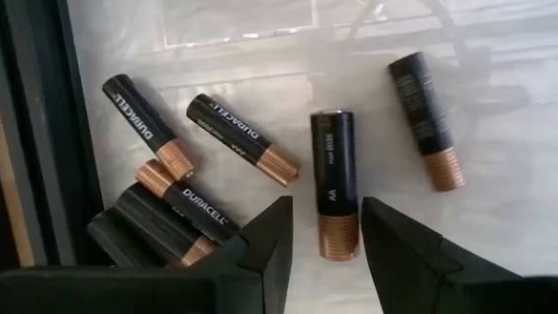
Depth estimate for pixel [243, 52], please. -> 11.1cm
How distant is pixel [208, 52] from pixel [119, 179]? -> 6.5cm
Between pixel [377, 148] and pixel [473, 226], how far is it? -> 4.3cm
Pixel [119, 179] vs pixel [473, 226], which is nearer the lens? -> Pixel [473, 226]
